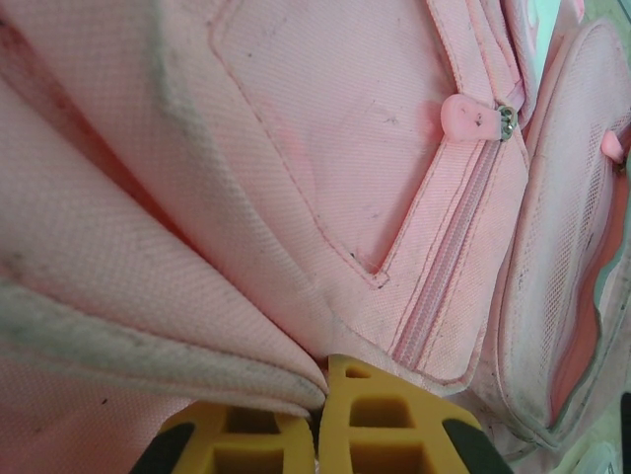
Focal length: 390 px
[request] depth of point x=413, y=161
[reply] About 146 mm from the camera.
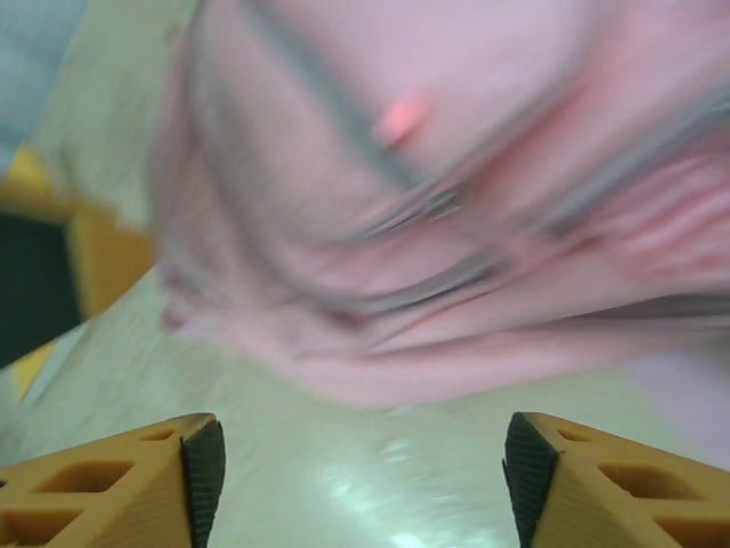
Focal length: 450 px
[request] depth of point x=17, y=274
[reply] About 138 mm from the camera.
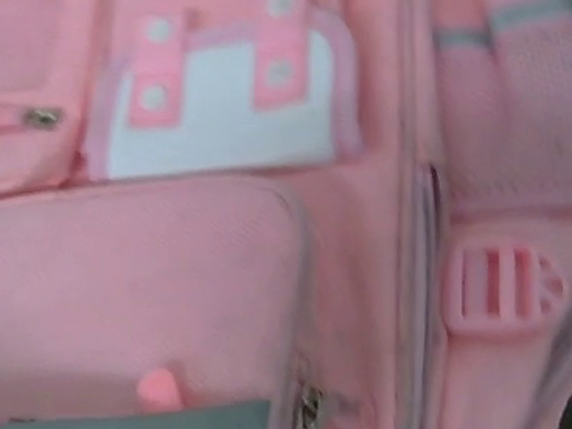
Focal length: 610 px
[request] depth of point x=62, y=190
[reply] About 282 mm from the camera.
